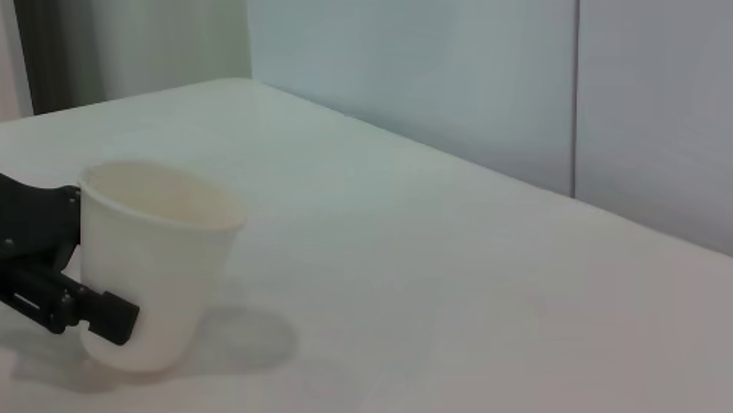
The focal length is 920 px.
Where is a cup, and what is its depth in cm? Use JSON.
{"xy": [161, 228], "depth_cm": 38.5}
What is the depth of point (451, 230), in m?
0.571
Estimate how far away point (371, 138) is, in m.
0.739
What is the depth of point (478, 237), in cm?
55.6
